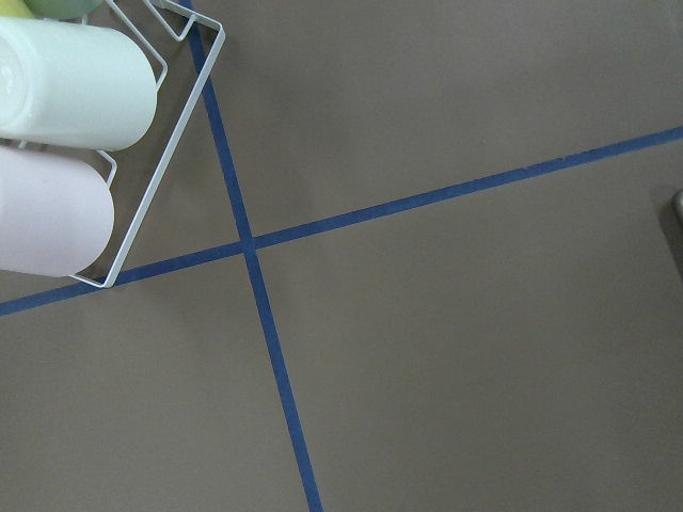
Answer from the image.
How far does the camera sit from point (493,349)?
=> Roughly 39.5 centimetres.
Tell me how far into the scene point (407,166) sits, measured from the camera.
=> Roughly 40.1 centimetres.
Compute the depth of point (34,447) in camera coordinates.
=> Roughly 37.4 centimetres.
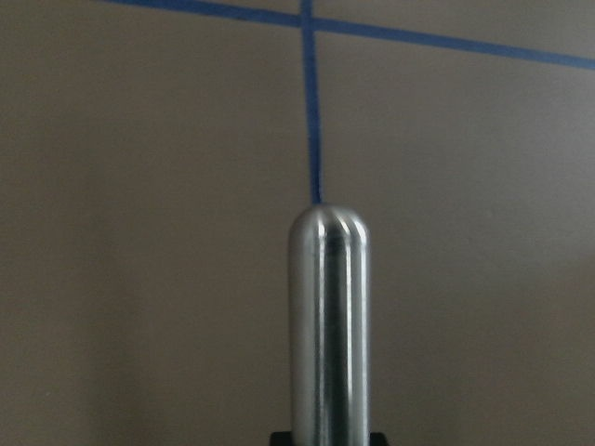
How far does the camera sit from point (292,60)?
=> Roughly 29.6 centimetres.
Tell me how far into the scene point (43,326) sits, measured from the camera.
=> Roughly 24.0 centimetres.
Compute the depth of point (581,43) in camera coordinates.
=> Roughly 38.4 centimetres.
